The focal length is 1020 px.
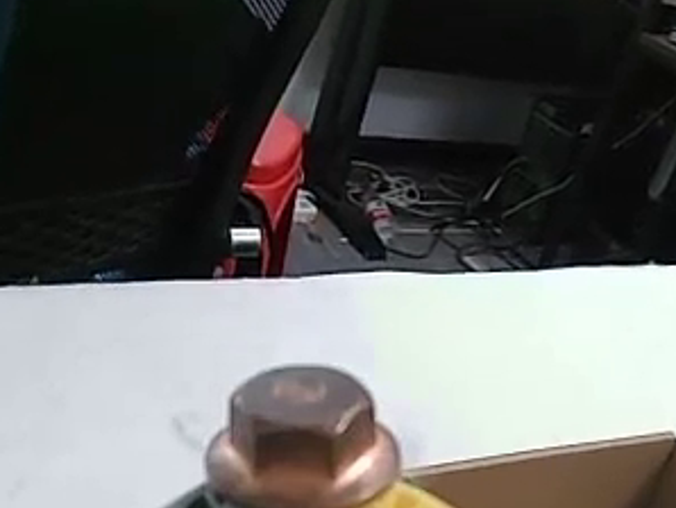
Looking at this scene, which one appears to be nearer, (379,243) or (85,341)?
(85,341)

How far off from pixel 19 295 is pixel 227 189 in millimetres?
415

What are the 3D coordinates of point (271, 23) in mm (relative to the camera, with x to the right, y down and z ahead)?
(-53, -181, 813)

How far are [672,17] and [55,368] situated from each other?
75.56 inches

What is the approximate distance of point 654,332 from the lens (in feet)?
2.311

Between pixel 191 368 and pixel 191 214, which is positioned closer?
pixel 191 368

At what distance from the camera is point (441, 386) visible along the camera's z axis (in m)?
0.577

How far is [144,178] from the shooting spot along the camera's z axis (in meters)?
0.902

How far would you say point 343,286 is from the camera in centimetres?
64.9

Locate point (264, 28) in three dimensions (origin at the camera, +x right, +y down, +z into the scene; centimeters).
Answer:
(-5.8, -17.9, 81.7)

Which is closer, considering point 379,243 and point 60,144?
point 60,144

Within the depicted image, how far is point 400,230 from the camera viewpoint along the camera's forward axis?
2406 mm

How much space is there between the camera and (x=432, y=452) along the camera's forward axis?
0.525 meters

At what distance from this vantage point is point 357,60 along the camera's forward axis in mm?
2453

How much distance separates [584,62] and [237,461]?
2698 millimetres

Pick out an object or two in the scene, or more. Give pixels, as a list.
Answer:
- dark mesh-backed chair (153, 69)

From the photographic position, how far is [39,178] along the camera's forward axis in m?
0.811

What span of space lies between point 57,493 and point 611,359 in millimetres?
374
